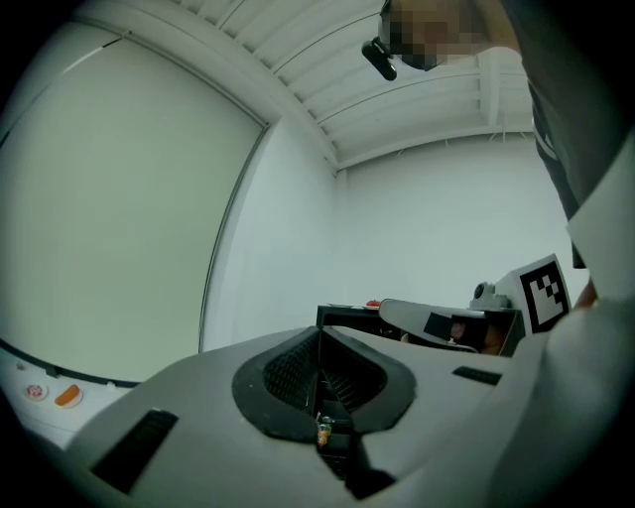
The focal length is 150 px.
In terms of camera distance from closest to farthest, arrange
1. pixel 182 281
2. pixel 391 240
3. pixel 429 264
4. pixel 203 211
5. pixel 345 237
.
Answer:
pixel 182 281 < pixel 203 211 < pixel 429 264 < pixel 391 240 < pixel 345 237

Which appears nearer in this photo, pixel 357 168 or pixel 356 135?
pixel 356 135

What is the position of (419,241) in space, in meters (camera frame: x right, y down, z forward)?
(0.866, -0.095, 1.143)

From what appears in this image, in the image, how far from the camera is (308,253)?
120.9 cm

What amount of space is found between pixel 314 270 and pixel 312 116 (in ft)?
5.420

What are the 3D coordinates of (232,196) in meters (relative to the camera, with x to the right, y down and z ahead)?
(-0.570, -0.372, 0.884)

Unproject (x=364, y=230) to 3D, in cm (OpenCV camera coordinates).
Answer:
(46.6, -22.2, 146.1)

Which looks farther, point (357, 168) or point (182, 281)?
point (357, 168)

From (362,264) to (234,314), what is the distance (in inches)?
44.18

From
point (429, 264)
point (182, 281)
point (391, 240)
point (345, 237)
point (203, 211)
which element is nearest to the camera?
point (182, 281)

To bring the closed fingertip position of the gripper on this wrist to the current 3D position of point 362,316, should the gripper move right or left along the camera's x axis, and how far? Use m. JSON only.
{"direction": "right", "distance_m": 0.179}

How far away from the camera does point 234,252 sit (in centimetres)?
71.2

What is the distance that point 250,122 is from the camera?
101.7 cm

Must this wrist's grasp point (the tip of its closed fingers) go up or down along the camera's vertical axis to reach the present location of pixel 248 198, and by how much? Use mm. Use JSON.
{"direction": "up", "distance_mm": 370}

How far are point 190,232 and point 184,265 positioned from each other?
0.184 m

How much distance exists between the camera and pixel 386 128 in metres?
1.291

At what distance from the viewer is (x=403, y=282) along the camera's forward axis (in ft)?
3.746

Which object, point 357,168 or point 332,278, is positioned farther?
point 357,168

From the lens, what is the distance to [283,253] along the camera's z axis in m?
1.003

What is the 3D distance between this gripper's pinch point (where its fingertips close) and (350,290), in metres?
1.342

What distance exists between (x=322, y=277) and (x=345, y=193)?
39.59 inches

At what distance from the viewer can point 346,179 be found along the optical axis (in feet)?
5.680

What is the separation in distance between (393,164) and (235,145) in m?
1.579

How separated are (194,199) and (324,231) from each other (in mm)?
1090

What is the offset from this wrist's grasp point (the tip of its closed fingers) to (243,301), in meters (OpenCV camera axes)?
(-0.408, 0.207, 0.622)

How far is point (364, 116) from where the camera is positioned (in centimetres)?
122.9

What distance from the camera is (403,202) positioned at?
51.05 inches
